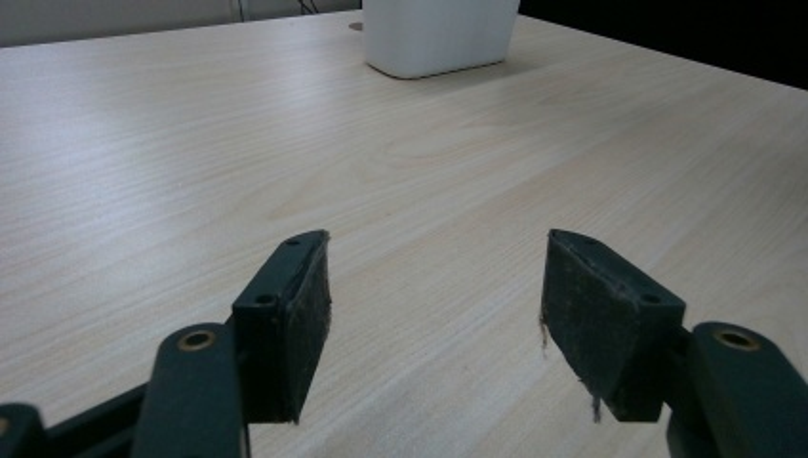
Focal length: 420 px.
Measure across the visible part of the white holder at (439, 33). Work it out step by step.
Actual size: about 13.7 cm
Edge pixels: (364, 40), (509, 40)
Size in pixels = 509 - 364 = 145 px
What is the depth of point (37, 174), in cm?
21.1
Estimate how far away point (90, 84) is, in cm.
30.3
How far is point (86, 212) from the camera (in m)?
0.19
